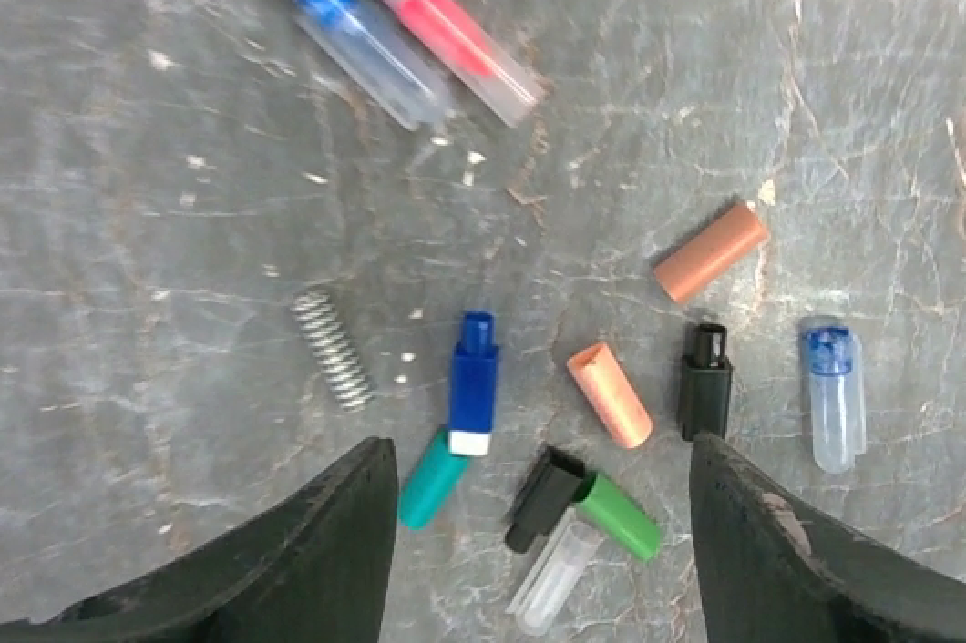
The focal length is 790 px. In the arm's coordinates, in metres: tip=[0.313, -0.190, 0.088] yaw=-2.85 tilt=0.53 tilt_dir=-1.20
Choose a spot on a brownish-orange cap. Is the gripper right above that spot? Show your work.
Brownish-orange cap: pixel (595, 368)
Spot straight below the gripper: (557, 320)
Gap right in the image ~ 0.011 m
Gap up in the image ~ -0.012 m
Image right, in the arm's axes = (cos(yaw), sin(yaw)) = (cos(-2.85), sin(-2.85)) = (-0.958, -0.287)
Image up, in the arm's axes = (-sin(yaw), cos(yaw)) = (0.287, -0.958)
Move = gap right * image right + gap up * image up = 0.011 * (-0.958, -0.287) + (-0.012) * (0.287, -0.958) = (-0.014, 0.008) m
New position = tip + move = (0.313, -0.190) + (-0.014, 0.008) = (0.299, -0.182) m
Length of the move = sqrt((-0.014)**2 + 0.008**2) = 0.016 m
Lined up (within 0.02 m)? 0.016 < 0.02, so yes
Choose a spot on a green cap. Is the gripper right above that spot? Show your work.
Green cap: pixel (606, 505)
Spot straight below the gripper: (557, 320)
Gap right in the image ~ 0.015 m
Gap up in the image ~ -0.056 m
Image right, in the arm's axes = (cos(yaw), sin(yaw)) = (cos(-2.85), sin(-2.85)) = (-0.958, -0.287)
Image up, in the arm's axes = (-sin(yaw), cos(yaw)) = (0.287, -0.958)
Move = gap right * image right + gap up * image up = 0.015 * (-0.958, -0.287) + (-0.056) * (0.287, -0.958) = (-0.030, 0.049) m
New position = tip + move = (0.313, -0.190) + (-0.030, 0.049) = (0.283, -0.141) m
Length of the move = sqrt((-0.030)**2 + 0.049**2) = 0.057 m
Lined up (within 0.02 m)? 0.057 >= 0.02, so no
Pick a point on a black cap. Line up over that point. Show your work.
Black cap: pixel (553, 483)
Spot straight below the gripper: (557, 320)
Gap right in the image ~ 0.000 m
Gap up in the image ~ -0.047 m
Image right, in the arm's axes = (cos(yaw), sin(yaw)) = (cos(-2.85), sin(-2.85)) = (-0.958, -0.287)
Image up, in the arm's axes = (-sin(yaw), cos(yaw)) = (0.287, -0.958)
Move = gap right * image right + gap up * image up = 0.000 * (-0.958, -0.287) + (-0.047) * (0.287, -0.958) = (-0.013, 0.045) m
New position = tip + move = (0.313, -0.190) + (-0.013, 0.045) = (0.300, -0.145) m
Length of the move = sqrt((-0.013)**2 + 0.045**2) = 0.047 m
Lined up already (within 0.02 m)? 0.047 >= 0.02, so no
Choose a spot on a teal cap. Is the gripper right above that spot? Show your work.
Teal cap: pixel (429, 487)
Spot straight below the gripper: (557, 320)
Gap right in the image ~ -0.038 m
Gap up in the image ~ -0.050 m
Image right, in the arm's axes = (cos(yaw), sin(yaw)) = (cos(-2.85), sin(-2.85)) = (-0.958, -0.287)
Image up, in the arm's axes = (-sin(yaw), cos(yaw)) = (0.287, -0.958)
Move = gap right * image right + gap up * image up = -0.038 * (-0.958, -0.287) + (-0.050) * (0.287, -0.958) = (0.022, 0.059) m
New position = tip + move = (0.313, -0.190) + (0.022, 0.059) = (0.335, -0.131) m
Length of the move = sqrt(0.022**2 + 0.059**2) = 0.063 m
Lined up (within 0.02 m)? 0.063 >= 0.02, so no
